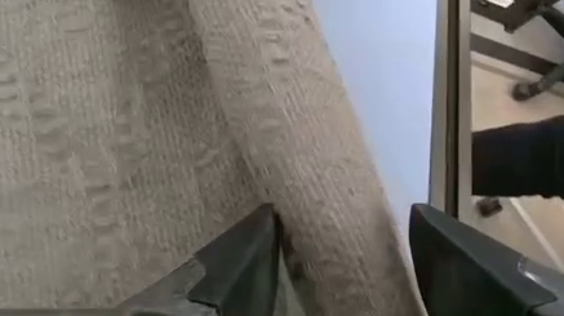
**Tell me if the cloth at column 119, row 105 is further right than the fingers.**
No.

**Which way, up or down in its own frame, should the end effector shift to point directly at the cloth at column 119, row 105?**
Up.

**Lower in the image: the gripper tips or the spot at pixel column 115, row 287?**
The spot at pixel column 115, row 287.

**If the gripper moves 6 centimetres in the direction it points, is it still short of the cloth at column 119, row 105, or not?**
No.

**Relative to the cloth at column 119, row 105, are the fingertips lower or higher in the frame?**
Lower.

